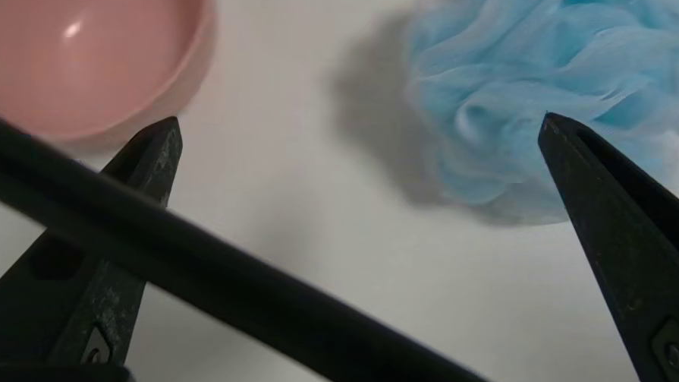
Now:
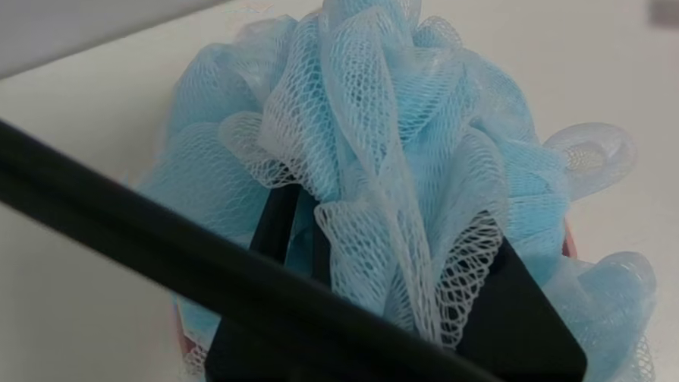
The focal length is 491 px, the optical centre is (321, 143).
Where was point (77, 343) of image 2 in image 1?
out of view
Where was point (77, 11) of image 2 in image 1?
out of view
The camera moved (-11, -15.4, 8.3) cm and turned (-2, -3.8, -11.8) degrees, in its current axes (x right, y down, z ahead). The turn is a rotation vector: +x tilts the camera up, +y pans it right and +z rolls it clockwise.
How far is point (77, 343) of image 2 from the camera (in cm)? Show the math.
In image 1: out of view, so can't triangulate
Depth by eye ≈ 26.2 cm
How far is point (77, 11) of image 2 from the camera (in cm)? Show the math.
In image 1: out of view, so can't triangulate
Depth by eye ≈ 28.0 cm
